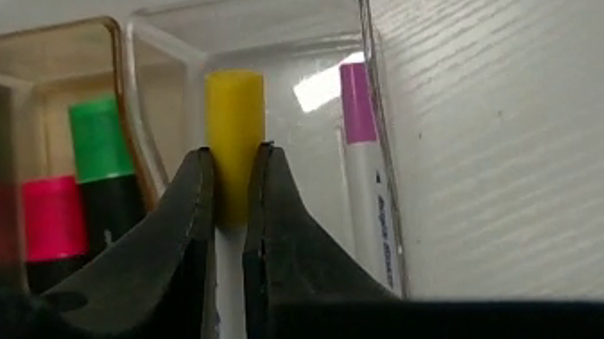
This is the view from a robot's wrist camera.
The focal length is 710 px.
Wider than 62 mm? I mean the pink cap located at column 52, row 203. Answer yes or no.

no

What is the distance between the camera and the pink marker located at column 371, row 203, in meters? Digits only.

0.26

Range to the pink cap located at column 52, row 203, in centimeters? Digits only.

28

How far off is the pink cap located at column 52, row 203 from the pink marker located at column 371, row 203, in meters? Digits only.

0.13

